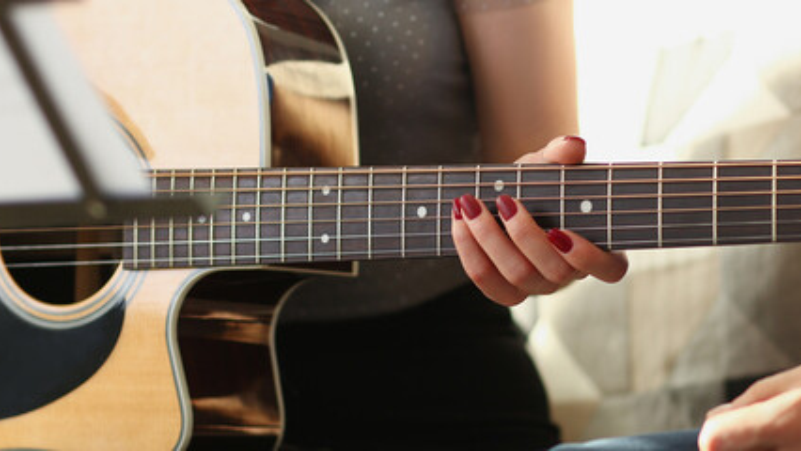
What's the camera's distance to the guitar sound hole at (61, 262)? 111.6 cm
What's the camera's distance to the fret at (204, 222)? 105.8 cm
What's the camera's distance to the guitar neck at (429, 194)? 99.5 cm
